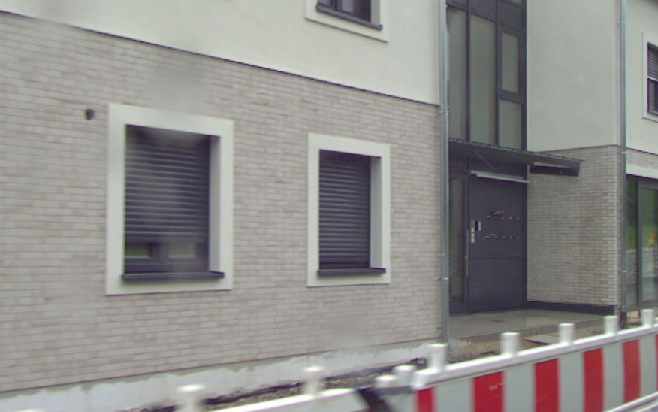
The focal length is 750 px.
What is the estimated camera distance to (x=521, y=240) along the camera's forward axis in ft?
49.3

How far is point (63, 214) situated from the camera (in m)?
6.12

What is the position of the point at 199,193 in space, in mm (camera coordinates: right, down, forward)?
(-1304, -118, 7381)

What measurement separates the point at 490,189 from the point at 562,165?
1.58 m

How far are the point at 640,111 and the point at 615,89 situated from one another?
2.20ft

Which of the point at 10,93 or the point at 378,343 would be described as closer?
the point at 10,93

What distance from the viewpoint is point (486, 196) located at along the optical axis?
14141 millimetres

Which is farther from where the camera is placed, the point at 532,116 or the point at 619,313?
the point at 532,116

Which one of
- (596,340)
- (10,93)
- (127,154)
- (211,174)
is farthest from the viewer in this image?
(596,340)

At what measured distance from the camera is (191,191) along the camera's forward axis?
7.32m

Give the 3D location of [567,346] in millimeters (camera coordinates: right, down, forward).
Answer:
(3360, 1916, 10908)

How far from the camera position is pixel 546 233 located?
1490cm

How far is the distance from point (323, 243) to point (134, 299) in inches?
105

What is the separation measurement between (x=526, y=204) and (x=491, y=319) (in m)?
3.74

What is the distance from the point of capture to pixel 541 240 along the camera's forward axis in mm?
14985

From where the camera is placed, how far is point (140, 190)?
22.4 ft

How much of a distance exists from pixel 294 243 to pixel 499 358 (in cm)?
380

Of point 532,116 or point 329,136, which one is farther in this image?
point 532,116

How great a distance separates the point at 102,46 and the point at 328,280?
3.53 m

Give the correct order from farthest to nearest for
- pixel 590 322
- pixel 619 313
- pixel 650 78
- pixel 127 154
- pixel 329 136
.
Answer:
pixel 650 78, pixel 619 313, pixel 590 322, pixel 329 136, pixel 127 154

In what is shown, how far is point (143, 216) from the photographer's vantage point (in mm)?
6907

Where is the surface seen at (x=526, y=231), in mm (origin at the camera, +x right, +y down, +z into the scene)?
(3819, 481, 14985)

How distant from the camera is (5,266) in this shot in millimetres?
5736
